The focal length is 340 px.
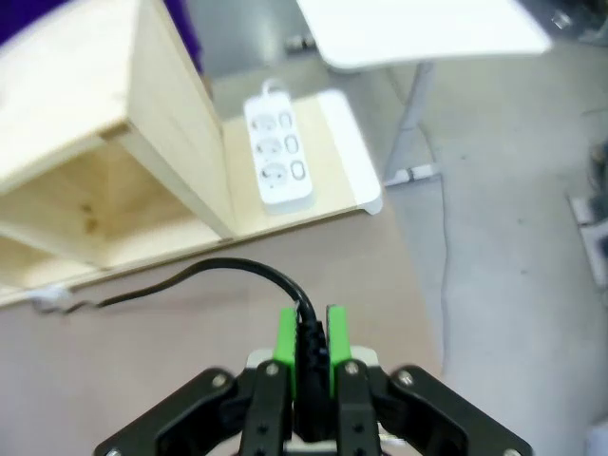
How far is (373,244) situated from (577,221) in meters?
1.589

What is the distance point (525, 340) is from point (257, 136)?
145.3cm

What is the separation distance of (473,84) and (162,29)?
1.867m

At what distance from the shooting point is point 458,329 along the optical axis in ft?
4.304

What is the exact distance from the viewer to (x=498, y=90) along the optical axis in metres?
1.626

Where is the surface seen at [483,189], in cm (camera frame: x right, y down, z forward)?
(84.5, -21.8, 146.5)

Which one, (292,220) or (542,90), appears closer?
(292,220)

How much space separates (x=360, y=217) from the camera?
0.508m

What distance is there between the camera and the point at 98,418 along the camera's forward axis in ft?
1.432

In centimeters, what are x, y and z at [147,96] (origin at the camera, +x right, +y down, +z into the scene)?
(-11.6, -10.3, 22.1)

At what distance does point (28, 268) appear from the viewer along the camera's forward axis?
444 millimetres

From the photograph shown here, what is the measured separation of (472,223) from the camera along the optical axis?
142.5 centimetres

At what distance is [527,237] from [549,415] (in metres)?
0.867

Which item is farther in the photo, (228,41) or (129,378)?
(228,41)

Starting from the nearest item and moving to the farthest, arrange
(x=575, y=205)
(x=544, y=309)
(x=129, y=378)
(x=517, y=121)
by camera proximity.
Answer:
(x=129, y=378)
(x=544, y=309)
(x=575, y=205)
(x=517, y=121)

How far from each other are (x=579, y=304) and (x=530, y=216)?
1.694 ft

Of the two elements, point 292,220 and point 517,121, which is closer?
point 292,220

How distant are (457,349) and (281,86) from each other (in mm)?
1535

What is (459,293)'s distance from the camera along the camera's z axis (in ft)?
4.441

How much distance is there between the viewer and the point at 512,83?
1644mm

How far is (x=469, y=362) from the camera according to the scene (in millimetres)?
1265

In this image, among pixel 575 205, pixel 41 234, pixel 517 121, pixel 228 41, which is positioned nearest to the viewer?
pixel 41 234

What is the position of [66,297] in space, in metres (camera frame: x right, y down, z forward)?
(-0.418, 0.110, 0.496)
